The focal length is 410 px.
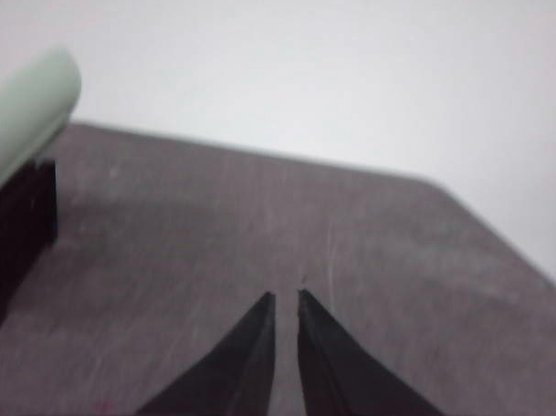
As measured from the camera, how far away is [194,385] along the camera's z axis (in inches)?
2.98

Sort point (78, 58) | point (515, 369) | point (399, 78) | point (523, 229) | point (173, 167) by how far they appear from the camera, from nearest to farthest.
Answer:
point (515, 369) < point (173, 167) < point (78, 58) < point (399, 78) < point (523, 229)

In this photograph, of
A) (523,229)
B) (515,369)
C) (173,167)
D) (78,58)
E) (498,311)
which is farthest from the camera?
(523,229)

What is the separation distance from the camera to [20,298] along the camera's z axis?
1.014ft

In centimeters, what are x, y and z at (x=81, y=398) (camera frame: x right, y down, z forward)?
(-11.6, 11.2, 24.8)

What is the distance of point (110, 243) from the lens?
1.298ft

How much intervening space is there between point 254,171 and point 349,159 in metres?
0.208

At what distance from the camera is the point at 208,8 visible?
63.5 centimetres

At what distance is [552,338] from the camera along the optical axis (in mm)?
402

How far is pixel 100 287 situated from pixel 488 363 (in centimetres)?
32.8

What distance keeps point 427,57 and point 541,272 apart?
0.381 m

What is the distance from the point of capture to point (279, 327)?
336 millimetres

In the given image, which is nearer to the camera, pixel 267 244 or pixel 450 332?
pixel 450 332

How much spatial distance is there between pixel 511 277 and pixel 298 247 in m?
0.268

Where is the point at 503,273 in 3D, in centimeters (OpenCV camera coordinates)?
(27.7, 8.0, 50.5)

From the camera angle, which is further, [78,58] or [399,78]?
[399,78]

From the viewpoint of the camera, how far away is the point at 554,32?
676mm

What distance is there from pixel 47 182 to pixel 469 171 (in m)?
0.707

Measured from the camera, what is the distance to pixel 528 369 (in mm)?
351

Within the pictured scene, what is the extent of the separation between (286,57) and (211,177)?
245 mm

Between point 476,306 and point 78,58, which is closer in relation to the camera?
point 476,306

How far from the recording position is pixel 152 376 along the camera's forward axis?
0.271m

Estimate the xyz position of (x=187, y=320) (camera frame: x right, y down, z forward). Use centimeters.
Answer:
(-7.0, 8.7, 32.3)
